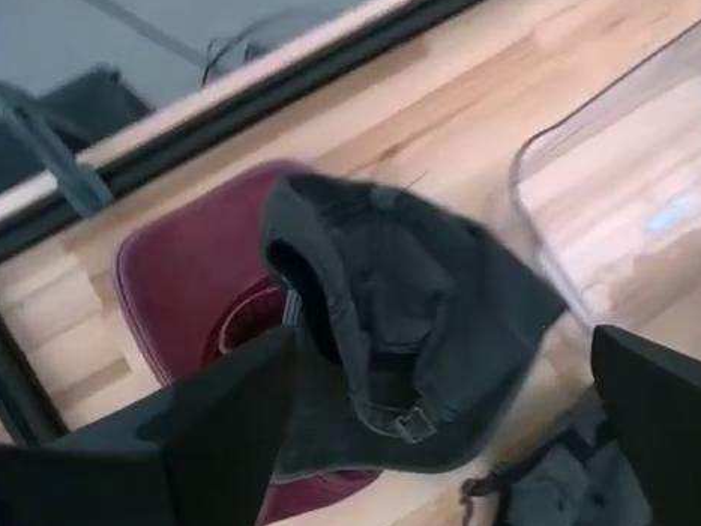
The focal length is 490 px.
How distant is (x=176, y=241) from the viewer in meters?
0.34

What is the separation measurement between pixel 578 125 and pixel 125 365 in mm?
376

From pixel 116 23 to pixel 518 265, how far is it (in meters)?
1.32

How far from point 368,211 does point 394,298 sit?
58mm

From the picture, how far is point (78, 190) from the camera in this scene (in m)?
0.33

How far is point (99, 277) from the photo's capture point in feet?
1.18

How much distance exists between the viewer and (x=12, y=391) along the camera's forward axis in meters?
0.34

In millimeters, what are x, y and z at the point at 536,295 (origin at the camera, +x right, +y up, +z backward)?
(110, -19, -275)

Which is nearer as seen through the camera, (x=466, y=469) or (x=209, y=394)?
(x=209, y=394)

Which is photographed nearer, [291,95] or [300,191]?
[300,191]

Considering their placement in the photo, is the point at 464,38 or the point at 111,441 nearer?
the point at 111,441

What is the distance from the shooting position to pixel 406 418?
11.42 inches

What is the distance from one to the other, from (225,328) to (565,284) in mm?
242

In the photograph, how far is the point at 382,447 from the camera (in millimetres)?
287

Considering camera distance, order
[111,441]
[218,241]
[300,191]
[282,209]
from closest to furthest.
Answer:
1. [111,441]
2. [282,209]
3. [300,191]
4. [218,241]

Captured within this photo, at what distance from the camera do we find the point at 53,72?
49.31 inches

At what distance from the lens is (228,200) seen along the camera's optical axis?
0.34m

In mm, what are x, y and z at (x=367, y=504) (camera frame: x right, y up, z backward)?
(12, -172, -344)

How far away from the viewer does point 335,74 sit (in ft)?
1.18

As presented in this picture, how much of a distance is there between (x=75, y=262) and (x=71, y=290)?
0.02m

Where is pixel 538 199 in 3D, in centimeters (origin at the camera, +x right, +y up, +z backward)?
(14.2, 4.8, -35.4)

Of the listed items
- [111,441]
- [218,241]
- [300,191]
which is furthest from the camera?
[218,241]

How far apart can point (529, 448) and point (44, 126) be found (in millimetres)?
392
